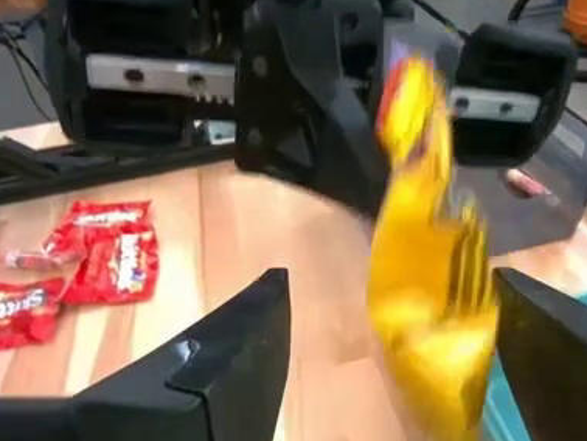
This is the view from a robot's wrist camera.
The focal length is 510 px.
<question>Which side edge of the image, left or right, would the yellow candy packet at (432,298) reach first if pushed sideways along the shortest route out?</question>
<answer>right</answer>
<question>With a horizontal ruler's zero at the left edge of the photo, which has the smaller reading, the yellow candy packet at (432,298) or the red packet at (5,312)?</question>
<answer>the red packet</answer>
